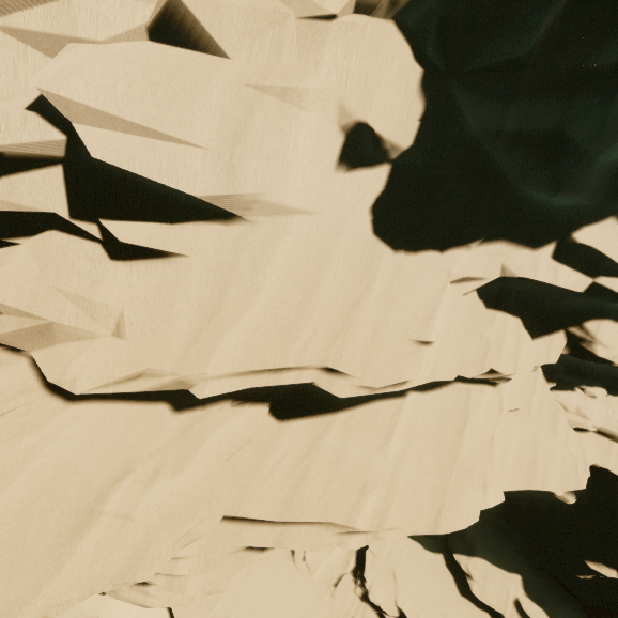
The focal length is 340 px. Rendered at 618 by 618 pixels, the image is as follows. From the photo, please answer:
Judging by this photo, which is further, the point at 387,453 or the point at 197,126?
the point at 387,453

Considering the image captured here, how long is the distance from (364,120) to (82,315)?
5585 millimetres

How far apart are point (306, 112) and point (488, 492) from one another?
9.25m

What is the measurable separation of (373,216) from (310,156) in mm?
1835

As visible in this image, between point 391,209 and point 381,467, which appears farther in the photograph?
point 381,467

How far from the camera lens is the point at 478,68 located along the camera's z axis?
19.9 feet

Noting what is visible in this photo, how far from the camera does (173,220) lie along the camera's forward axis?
207 inches

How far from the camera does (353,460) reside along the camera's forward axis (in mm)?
7519

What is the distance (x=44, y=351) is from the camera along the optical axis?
5580mm

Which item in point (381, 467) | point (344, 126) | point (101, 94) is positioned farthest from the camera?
point (381, 467)

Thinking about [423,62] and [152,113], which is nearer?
[152,113]

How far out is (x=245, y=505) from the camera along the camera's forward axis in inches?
253

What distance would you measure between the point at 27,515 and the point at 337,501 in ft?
16.7

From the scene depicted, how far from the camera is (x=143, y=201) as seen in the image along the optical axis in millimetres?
5068

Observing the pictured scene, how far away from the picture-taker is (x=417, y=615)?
14.8 m

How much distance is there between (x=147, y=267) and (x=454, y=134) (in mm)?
6636

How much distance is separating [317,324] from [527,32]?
5991mm

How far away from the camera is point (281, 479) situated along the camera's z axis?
6.85 metres

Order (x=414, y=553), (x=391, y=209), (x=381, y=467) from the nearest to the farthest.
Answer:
(x=391, y=209), (x=381, y=467), (x=414, y=553)

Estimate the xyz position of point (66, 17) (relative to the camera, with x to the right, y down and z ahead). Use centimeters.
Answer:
(-275, -331, 395)

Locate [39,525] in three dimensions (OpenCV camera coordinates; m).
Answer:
(-3.74, 3.00, 4.86)

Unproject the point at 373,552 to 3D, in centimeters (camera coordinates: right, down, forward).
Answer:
(327, 1219, 1712)

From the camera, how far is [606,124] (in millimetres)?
5850
